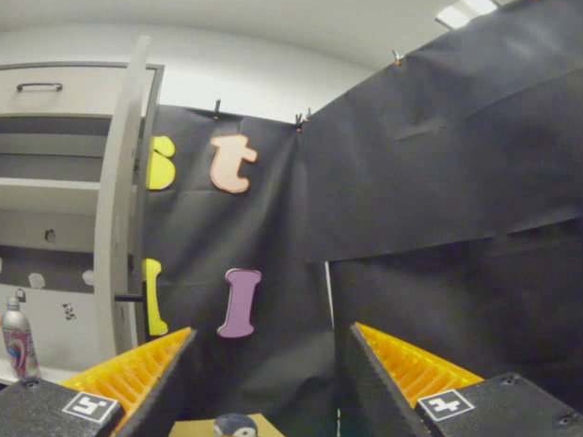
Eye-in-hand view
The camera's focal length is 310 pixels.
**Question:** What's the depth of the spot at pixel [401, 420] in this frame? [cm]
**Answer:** 6.8

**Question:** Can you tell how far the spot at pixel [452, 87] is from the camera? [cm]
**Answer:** 64.6

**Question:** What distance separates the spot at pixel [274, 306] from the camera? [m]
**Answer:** 1.134

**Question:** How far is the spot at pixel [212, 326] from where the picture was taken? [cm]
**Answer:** 101.3

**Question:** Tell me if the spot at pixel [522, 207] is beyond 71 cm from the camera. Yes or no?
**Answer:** No.

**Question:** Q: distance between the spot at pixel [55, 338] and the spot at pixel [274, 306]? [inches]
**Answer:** 31.6

